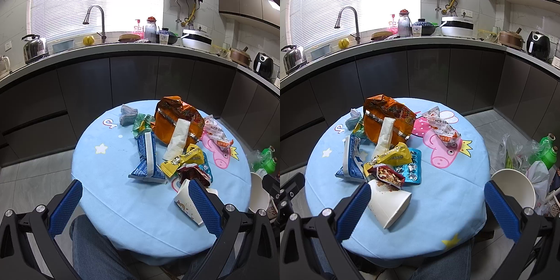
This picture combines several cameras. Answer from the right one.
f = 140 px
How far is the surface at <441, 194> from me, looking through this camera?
28.1 cm
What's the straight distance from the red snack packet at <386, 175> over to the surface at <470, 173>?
19.3 cm
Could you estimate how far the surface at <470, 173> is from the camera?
31.1 cm
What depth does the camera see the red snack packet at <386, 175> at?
25.3 cm
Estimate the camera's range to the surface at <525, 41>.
93.5 cm
